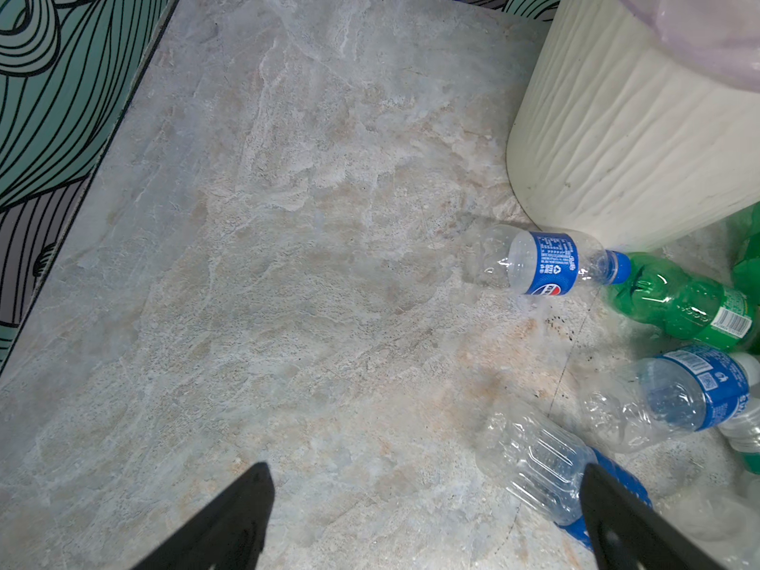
Question: Assuming grippers parked at each side edge of the image and the closer one picks things up, will the right gripper pick up the green bottle at x=681, y=301?
Answer: Yes

Question: If I flick the green bottle at x=681, y=301 sideways toward whichever left-or-right border of the image is farthest, does it go right or left?
Answer: Left

